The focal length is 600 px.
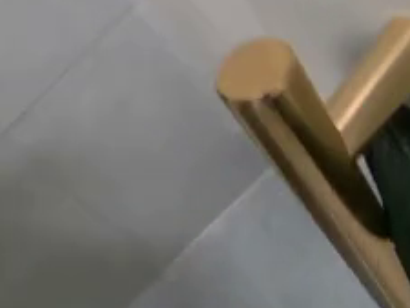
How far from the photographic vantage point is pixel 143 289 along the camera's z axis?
2.982 feet

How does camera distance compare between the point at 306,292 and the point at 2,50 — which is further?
the point at 306,292

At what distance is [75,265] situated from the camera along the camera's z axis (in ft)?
2.640

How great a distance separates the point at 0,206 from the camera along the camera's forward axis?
68.1 cm

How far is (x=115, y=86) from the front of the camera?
2.220ft

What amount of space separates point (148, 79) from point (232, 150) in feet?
0.627

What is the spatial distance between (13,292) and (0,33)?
37.2 cm

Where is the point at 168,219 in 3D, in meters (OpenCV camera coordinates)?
(-0.053, 0.091, 0.850)

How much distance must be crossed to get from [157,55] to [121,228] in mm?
254

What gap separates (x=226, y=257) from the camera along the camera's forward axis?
937 millimetres

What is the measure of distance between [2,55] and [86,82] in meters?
0.106

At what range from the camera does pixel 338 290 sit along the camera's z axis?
85.1 cm

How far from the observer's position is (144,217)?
82.1cm

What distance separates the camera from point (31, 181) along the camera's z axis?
0.685 metres

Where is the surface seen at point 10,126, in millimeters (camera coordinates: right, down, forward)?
(-212, -30, 628)

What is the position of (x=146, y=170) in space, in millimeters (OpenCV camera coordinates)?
(-77, 21, 775)

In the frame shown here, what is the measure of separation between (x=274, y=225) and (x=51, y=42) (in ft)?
1.546

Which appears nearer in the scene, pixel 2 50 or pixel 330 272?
pixel 2 50

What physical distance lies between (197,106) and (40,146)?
20.7cm

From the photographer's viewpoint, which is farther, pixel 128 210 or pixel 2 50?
pixel 128 210

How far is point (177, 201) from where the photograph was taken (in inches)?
32.96
